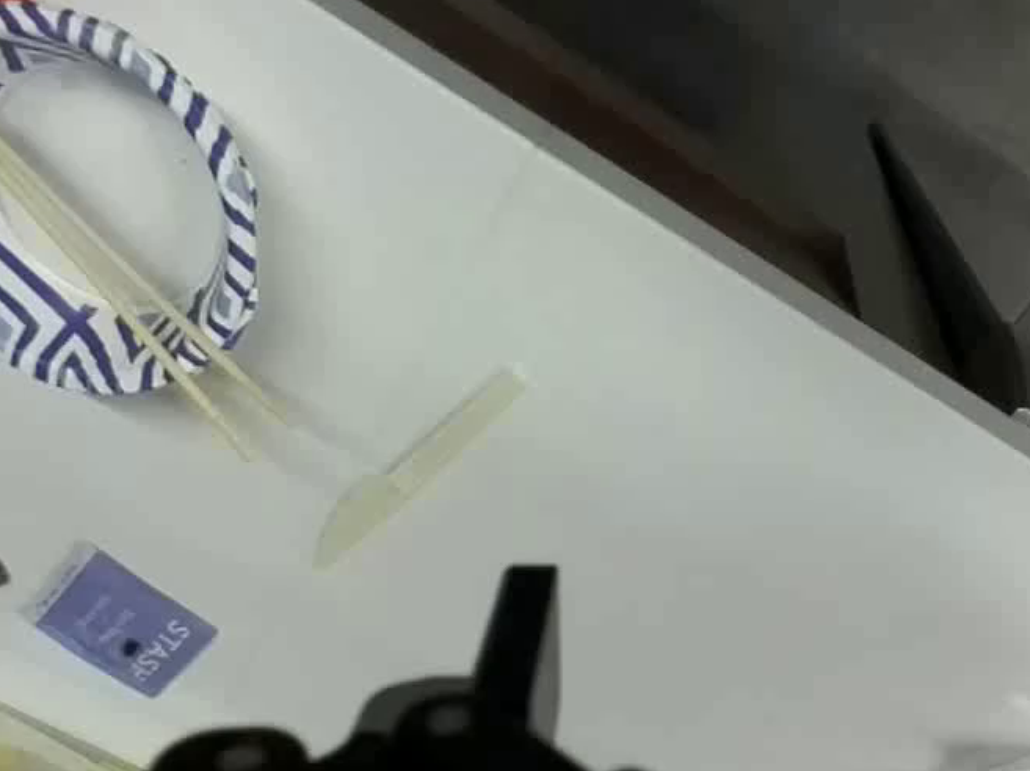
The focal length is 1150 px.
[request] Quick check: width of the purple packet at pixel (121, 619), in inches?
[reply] 3.1
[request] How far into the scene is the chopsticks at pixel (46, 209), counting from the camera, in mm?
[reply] 474
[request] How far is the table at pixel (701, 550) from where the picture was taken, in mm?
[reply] 538
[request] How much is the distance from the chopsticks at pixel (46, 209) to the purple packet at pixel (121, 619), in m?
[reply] 0.210
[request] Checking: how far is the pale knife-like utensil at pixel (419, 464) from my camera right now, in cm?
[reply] 52.6
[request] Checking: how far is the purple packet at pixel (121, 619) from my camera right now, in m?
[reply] 0.579
